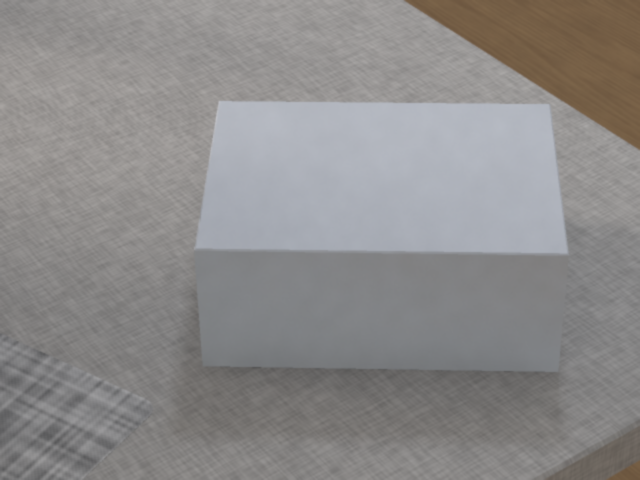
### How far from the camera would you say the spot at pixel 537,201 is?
34.0 inches.

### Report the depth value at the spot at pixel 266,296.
33.5 inches.

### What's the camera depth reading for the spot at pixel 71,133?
41.6 inches.

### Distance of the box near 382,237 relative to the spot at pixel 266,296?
2.6 inches.

